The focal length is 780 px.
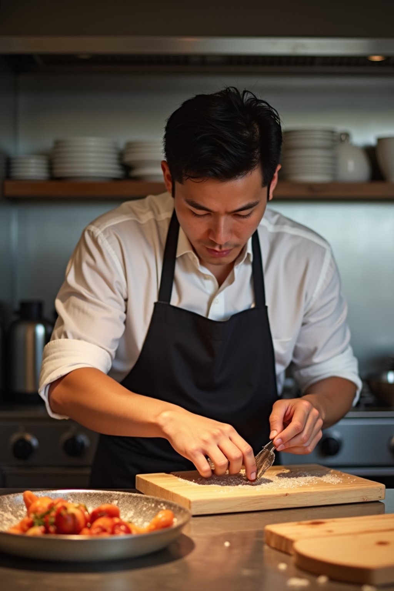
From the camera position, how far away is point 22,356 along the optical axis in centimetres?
270

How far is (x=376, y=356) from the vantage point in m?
3.10

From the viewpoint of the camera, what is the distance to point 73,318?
1747mm

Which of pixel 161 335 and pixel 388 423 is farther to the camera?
pixel 388 423

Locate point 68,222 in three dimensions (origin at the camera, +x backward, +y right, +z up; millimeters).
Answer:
(-3066, -508, 289)

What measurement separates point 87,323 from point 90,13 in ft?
4.39

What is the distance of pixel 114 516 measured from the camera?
1066 mm

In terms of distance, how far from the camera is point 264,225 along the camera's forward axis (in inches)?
79.3

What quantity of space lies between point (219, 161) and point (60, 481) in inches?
53.7

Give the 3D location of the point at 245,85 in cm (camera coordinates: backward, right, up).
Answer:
(-304, 19, 82)

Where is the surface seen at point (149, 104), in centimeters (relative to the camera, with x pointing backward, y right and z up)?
(-307, -19, 75)

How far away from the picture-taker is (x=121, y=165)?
2918 mm

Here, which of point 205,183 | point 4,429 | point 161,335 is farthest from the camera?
point 4,429

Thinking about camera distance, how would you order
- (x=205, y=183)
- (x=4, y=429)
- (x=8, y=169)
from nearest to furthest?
(x=205, y=183), (x=4, y=429), (x=8, y=169)

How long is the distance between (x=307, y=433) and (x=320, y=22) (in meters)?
1.61

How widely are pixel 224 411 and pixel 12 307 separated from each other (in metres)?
1.46

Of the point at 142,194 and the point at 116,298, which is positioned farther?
the point at 142,194

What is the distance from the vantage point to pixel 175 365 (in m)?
1.83

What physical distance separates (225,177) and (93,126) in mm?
1651

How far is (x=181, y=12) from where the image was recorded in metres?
2.62

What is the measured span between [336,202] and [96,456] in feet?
5.18

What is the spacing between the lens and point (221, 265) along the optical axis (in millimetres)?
1896

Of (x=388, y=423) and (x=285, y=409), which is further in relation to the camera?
(x=388, y=423)
